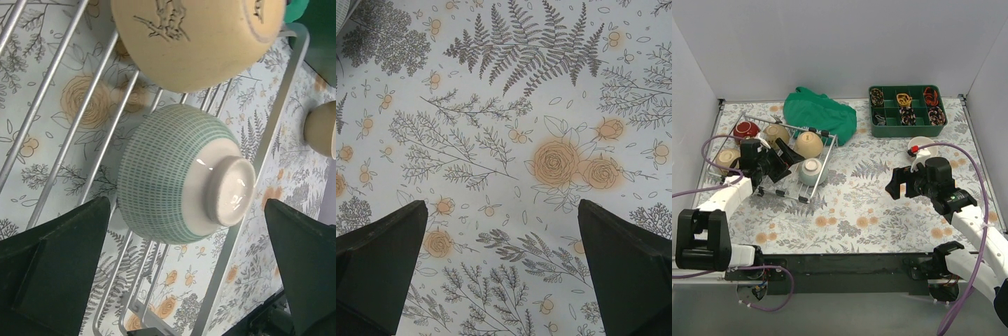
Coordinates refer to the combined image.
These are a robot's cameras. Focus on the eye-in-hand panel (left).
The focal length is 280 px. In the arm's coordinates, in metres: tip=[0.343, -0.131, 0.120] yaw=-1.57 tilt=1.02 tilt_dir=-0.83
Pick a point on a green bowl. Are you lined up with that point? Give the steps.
Green bowl: at (180, 185)
Going straight down, the gripper lands at: (172, 199)
Gap right in the image ≈ 0.005 m
Gap up in the image ≈ 0.007 m
Image right, in the arm's axes = (cos(yaw), sin(yaw)) = (cos(-1.57), sin(-1.57)) = (0.001, -1.000)
Image up, in the arm's axes = (-sin(yaw), cos(yaw)) = (1.000, 0.001)
Move = gap right * image right + gap up * image up = 0.005 * (0.001, -1.000) + 0.007 * (1.000, 0.001) = (0.007, -0.005) m
New position = tip + move = (0.343, -0.131) + (0.007, -0.005) = (0.350, -0.136) m
Length of the move = sqrt(0.007^2 + (-0.005)^2) = 0.009 m
Lined up (within 0.02 m)? 0.009 < 0.02, so yes
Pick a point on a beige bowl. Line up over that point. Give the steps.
Beige bowl: at (195, 38)
Going straight down, the gripper lands at: (172, 199)
Gap right in the image ≈ 0.017 m
Gap up in the image ≈ 0.086 m
Image right, in the arm's axes = (cos(yaw), sin(yaw)) = (cos(-1.57), sin(-1.57)) = (0.001, -1.000)
Image up, in the arm's axes = (-sin(yaw), cos(yaw)) = (1.000, 0.001)
Move = gap right * image right + gap up * image up = 0.017 * (0.001, -1.000) + 0.086 * (1.000, 0.001) = (0.086, -0.017) m
New position = tip + move = (0.343, -0.131) + (0.086, -0.017) = (0.429, -0.148) m
Length of the move = sqrt(0.086^2 + (-0.017)^2) = 0.088 m
Lined up before the move (within 0.02 m)? 0.088 >= 0.02, so no
